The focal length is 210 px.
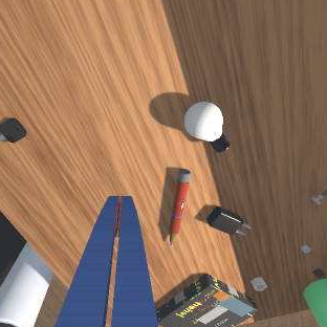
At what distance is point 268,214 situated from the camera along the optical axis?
1.028ft

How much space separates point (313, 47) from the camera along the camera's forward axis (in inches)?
8.63

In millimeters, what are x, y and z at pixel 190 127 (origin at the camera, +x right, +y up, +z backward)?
(25, 36, -209)

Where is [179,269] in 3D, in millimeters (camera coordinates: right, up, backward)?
(24, -170, -348)

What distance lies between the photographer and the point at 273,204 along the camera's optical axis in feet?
1.004

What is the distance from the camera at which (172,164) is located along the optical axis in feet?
0.850

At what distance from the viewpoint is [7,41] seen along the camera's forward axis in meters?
0.177

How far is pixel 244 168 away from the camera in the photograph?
27.4 cm

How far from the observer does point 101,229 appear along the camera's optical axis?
5.15 inches

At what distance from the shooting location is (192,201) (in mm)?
288

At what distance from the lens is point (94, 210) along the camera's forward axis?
0.905 ft

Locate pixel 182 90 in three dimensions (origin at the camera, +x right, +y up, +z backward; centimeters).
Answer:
(1.9, 7.6, -22.0)

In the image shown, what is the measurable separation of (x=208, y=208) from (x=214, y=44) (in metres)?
0.197

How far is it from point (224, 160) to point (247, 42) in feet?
0.413
